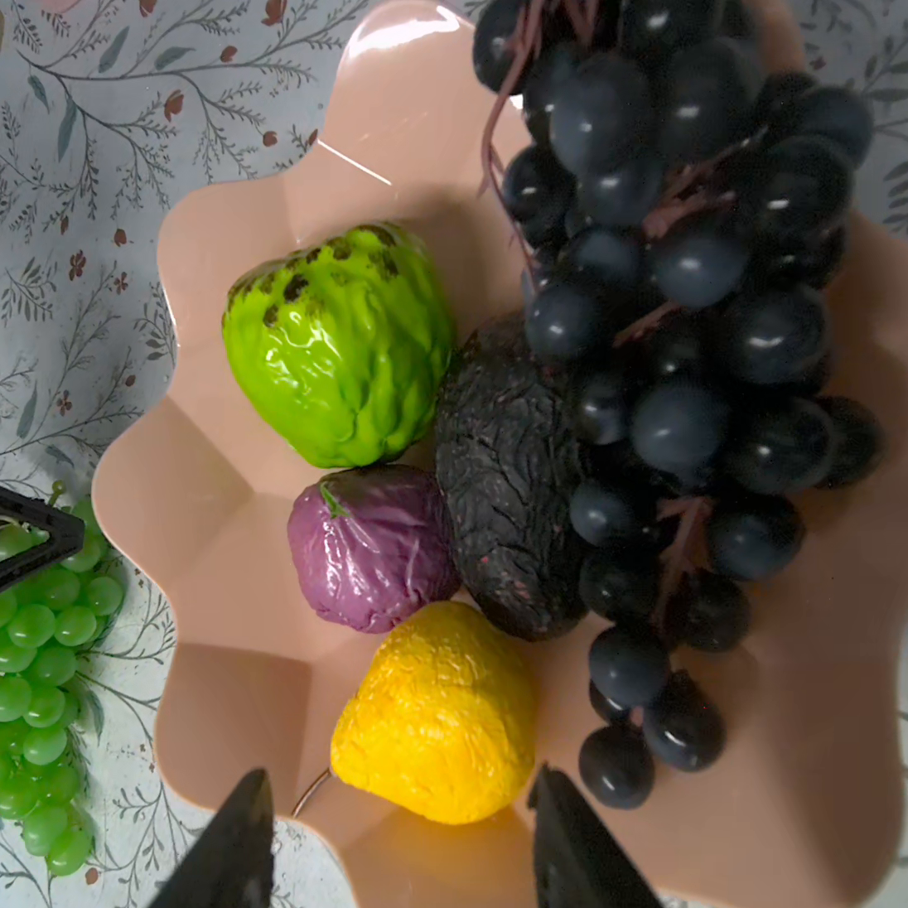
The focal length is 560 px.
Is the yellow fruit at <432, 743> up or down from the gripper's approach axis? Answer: down
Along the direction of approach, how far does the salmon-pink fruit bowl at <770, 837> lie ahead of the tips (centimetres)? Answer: 1.2
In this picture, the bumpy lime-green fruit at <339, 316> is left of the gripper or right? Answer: left
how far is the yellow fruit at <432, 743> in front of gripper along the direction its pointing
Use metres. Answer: 0.036
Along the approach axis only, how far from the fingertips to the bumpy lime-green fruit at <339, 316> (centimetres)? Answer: 9.3
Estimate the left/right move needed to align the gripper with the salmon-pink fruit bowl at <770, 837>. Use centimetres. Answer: 7.5 to the right
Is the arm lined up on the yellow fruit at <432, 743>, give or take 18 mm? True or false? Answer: False.
